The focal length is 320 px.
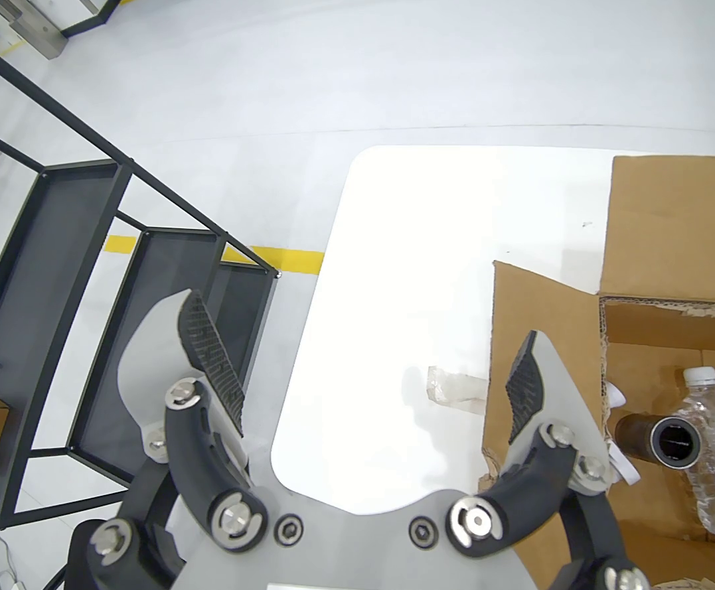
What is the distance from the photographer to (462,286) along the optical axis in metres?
0.47

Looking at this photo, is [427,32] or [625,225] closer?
[625,225]

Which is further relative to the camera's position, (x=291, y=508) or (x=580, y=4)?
(x=580, y=4)

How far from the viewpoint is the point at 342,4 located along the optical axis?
1.72m

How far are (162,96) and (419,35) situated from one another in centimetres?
152.7

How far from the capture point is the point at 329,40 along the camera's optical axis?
1651mm

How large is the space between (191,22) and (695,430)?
10.001 feet

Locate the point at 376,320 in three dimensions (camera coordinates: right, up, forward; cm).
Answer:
(3.0, -3.9, 48.9)

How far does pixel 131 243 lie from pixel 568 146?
1981mm

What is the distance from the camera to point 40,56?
2.70m

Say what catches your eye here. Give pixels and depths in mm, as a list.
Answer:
- black rack (39, 273): 676 mm

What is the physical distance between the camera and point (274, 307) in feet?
4.08

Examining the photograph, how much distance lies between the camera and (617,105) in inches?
44.92

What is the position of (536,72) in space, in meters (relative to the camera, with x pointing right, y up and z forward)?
(0.725, 0.901, 1.277)

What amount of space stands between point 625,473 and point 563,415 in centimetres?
37.2

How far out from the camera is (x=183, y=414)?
0.266ft

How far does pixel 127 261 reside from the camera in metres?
1.55

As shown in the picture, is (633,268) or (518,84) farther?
(518,84)
